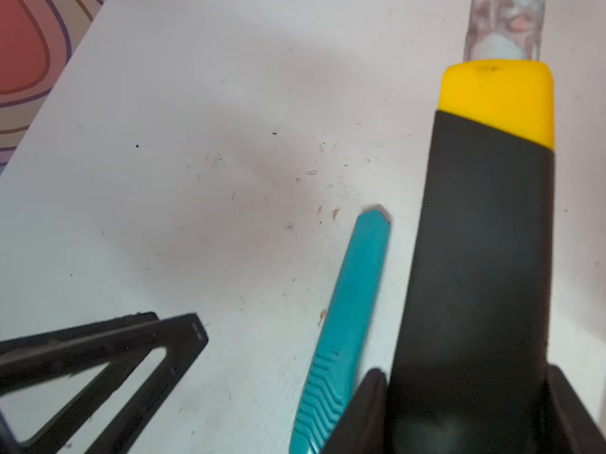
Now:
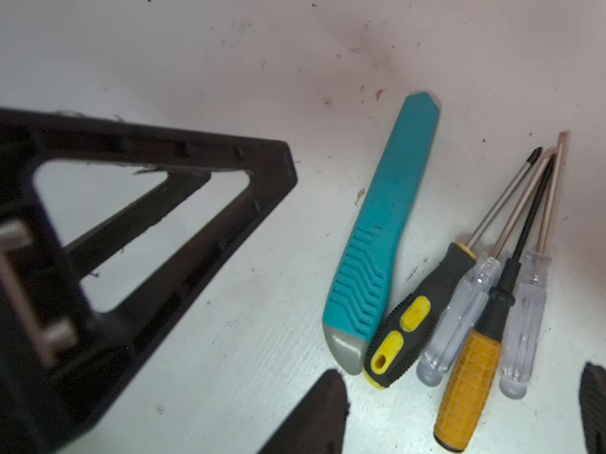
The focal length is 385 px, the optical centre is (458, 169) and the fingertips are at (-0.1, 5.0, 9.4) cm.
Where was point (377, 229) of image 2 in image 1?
[334, 355]
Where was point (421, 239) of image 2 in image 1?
[381, 355]
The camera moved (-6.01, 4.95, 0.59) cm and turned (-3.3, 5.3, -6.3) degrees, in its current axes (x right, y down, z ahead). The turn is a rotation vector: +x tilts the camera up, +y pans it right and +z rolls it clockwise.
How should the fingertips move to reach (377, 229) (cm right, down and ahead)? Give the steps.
Same point in image 1: (334, 355)
Lens distortion: small
Corrected for the turn = (334, 355) rotated by (3.3, -5.3, 6.3) degrees = (278, 318)
Shift in x = 278 - 377 = -99 px
Pixels from centre = 278 - 458 = -180 px
Depth = (focal length * move right - pixels from centre * move ahead) / shift = (385 * (-6.01) - (-180) * 0.59) / (-99) = (-2313.85 - (-106.2)) / (-99) = -2207.65 / (-99) = 22.3 cm
Right of the camera ≈ -4.7 cm
Down from the camera ≈ 3.2 cm
Offset = (right, down, depth) - fingertips = (-4.7, 3.2, 22.3) - (-0.1, 5.0, 9.4) = (-4.6, -1.8, 12.9) cm
If I closed now, would that point be between the fingertips? no
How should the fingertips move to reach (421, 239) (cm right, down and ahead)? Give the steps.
Same point in image 1: (381, 355)
Lens distortion: small
Corrected for the turn = (381, 355) rotated by (3.3, -5.3, 6.3) degrees = (327, 321)
Shift in x = 327 - 421 = -94 px
Pixels from centre = 327 - 458 = -131 px
Depth = (focal length * move right - pixels from centre * move ahead) / shift = (385 * (-6.01) - (-131) * 0.59) / (-94) = (-2313.85 - (-77.29)) / (-94) = -2236.56 / (-94) = 23.8 cm
Right of the camera ≈ -2.3 cm
Down from the camera ≈ 4.0 cm
Offset = (right, down, depth) - fingertips = (-2.3, 4.0, 23.8) - (-0.1, 5.0, 9.4) = (-2.2, -1.0, 14.4) cm
If I closed now, would that point be between the fingertips? no
